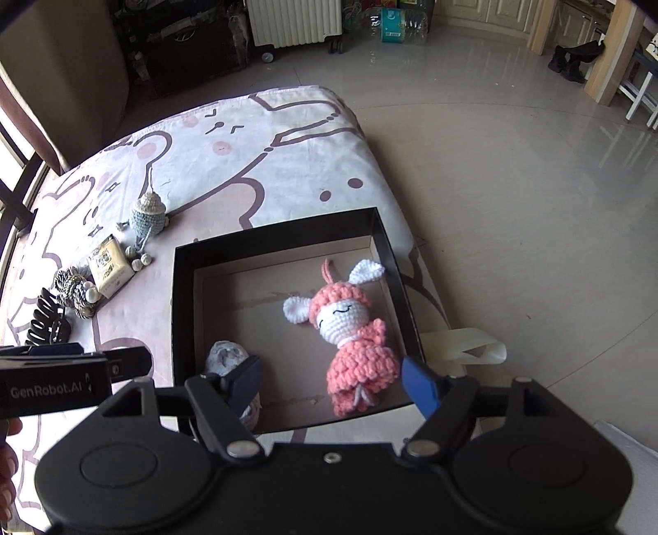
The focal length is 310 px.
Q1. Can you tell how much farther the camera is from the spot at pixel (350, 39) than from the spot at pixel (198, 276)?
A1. Roughly 70.6 cm farther from the camera.

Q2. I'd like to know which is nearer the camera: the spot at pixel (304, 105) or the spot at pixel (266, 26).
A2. The spot at pixel (304, 105), it seems.

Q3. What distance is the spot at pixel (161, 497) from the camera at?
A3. 3.7 cm from the camera.

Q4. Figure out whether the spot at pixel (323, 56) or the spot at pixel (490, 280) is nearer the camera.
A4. The closer one is the spot at pixel (490, 280).

